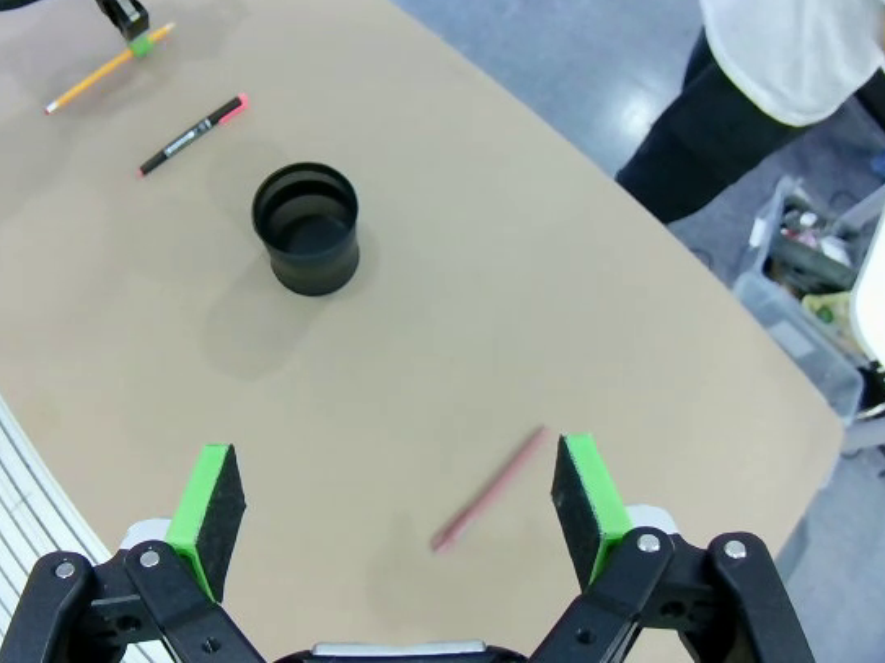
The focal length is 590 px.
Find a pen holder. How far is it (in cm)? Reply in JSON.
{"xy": [307, 206], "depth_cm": 51.1}
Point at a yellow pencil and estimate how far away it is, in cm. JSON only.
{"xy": [124, 56], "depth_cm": 60.4}
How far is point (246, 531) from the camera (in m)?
0.462
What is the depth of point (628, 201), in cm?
56.9
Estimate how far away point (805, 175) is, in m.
1.694
